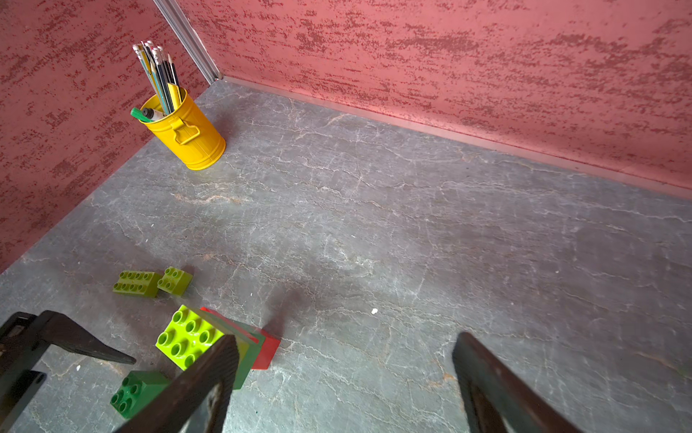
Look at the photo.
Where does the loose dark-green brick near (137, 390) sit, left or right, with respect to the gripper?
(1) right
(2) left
2
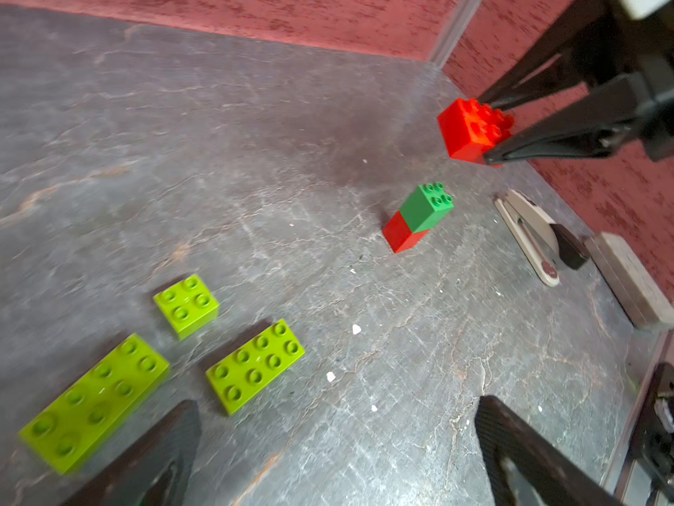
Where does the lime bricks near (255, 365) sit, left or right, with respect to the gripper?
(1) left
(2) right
1
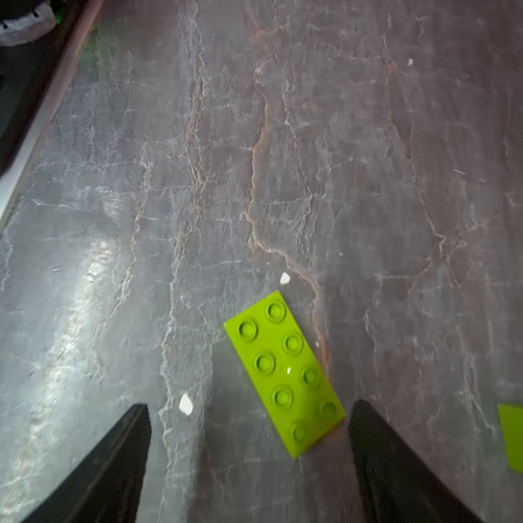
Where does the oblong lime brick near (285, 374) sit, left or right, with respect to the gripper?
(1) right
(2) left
1
